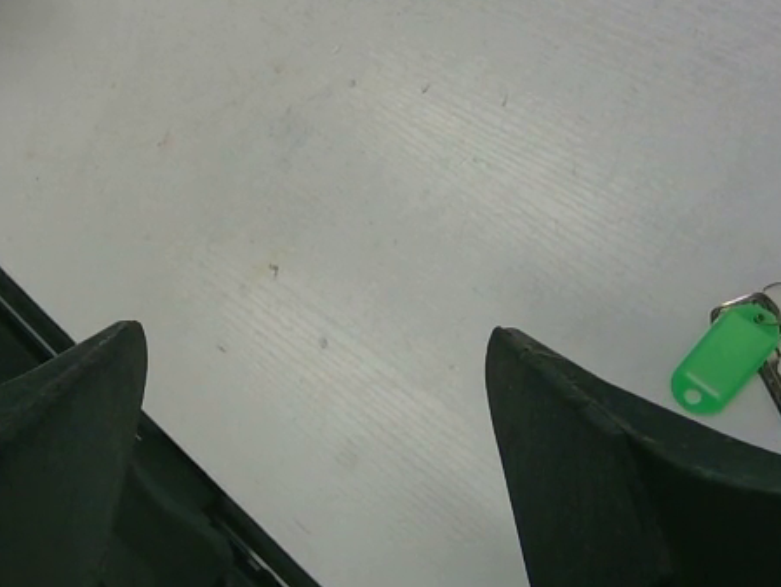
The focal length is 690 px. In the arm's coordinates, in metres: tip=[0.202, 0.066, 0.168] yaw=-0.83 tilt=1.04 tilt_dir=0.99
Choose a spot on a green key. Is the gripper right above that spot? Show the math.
Green key: pixel (743, 337)
Going straight down, the gripper lands at: (465, 344)
Gap right in the image: about 0.109 m
Gap up in the image: about 0.003 m
Image right, in the arm's axes = (cos(yaw), sin(yaw)) = (cos(-0.83), sin(-0.83)) = (0.675, -0.738)
Image up, in the arm's axes = (-sin(yaw), cos(yaw)) = (0.738, 0.675)
Move = gap right * image right + gap up * image up = 0.109 * (0.675, -0.738) + 0.003 * (0.738, 0.675) = (0.076, -0.078) m
New position = tip + move = (0.202, 0.066) + (0.076, -0.078) = (0.278, -0.012) m
Distance to move = sqrt(0.076^2 + (-0.078)^2) = 0.109 m
Lined up (within 0.02 m)? 0.109 >= 0.02, so no
